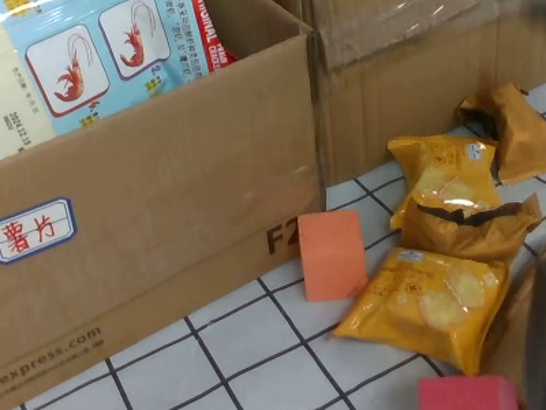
Input: For someone facing the lens head-on, which arm, left or right, could reach the orange snack packet at (x=533, y=151) without crossing their body?
Output: left
Input: To set a cup down as far from the orange snack packet at (x=533, y=151) as possible, which side of the image should it go on, right or left?
Output: left
